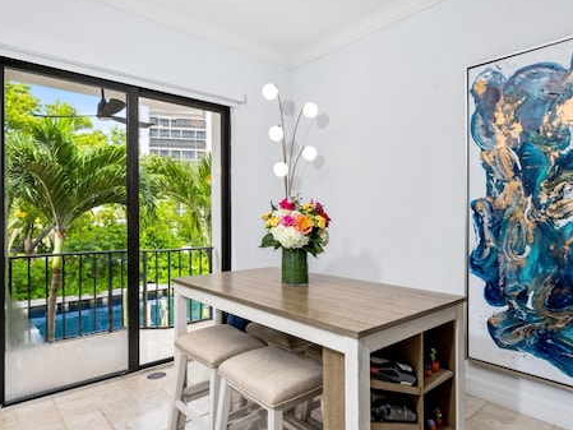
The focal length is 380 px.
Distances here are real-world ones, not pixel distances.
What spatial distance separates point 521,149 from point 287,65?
238 centimetres

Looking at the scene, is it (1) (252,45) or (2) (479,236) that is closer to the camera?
(2) (479,236)

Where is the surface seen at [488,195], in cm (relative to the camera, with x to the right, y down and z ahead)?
(121, -11, 216)

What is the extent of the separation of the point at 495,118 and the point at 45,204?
2872 millimetres

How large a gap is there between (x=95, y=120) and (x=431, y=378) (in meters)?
2.69

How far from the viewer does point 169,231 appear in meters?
3.43

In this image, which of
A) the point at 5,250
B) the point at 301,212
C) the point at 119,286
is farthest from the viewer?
the point at 119,286

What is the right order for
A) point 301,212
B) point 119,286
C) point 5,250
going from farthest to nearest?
point 119,286 > point 5,250 > point 301,212

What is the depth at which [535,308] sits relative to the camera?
6.41 feet

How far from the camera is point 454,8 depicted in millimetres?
2391

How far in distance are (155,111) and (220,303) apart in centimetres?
192

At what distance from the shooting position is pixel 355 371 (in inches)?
46.4

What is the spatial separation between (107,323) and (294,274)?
177cm

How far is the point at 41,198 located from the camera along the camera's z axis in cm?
264

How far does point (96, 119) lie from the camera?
2.84 metres

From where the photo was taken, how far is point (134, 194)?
9.52ft

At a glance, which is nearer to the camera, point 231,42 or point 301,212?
point 301,212

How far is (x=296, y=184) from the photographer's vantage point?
363 centimetres

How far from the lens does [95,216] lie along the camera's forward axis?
2838 mm

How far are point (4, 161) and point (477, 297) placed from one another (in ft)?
9.71

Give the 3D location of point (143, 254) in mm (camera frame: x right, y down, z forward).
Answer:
(-1083, 309, 3081)

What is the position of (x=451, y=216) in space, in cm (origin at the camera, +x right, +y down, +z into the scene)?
(108, 1, 238)

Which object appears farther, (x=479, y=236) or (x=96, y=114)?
(x=96, y=114)
